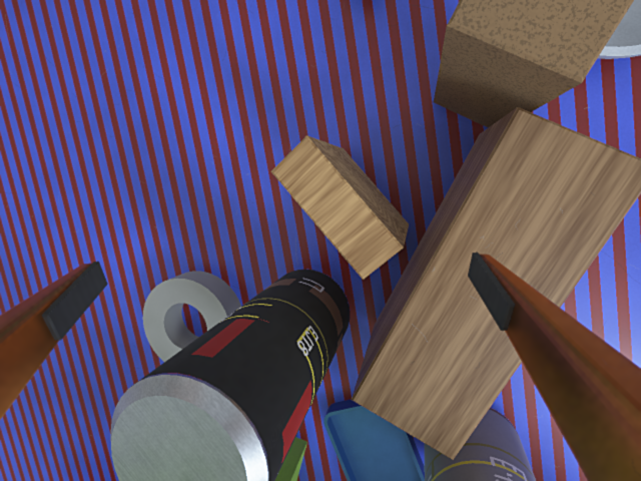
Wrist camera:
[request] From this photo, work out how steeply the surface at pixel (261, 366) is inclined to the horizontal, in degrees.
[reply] 90
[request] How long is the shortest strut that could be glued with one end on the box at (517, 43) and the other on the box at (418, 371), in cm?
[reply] 0.4
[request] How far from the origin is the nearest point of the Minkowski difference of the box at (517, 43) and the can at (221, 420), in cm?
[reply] 11.2
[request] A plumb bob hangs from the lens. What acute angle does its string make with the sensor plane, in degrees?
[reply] 72
